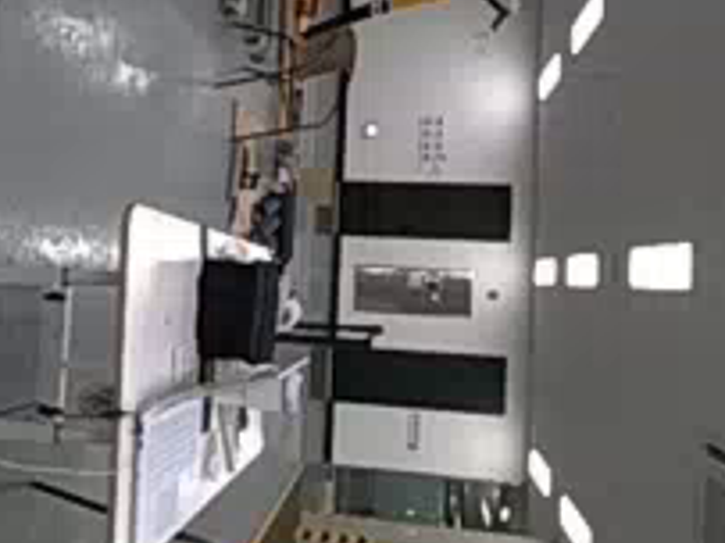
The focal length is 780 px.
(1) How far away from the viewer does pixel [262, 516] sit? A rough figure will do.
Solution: 6.4 meters
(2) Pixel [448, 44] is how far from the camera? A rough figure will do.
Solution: 9.0 meters
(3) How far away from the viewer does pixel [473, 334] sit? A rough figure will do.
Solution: 8.8 meters
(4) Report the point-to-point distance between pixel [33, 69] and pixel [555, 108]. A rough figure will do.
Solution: 7.1 meters
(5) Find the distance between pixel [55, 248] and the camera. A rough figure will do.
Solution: 2.4 meters
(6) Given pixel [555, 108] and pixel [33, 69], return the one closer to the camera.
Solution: Pixel [33, 69]
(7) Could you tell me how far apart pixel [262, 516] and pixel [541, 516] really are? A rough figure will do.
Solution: 3.5 meters
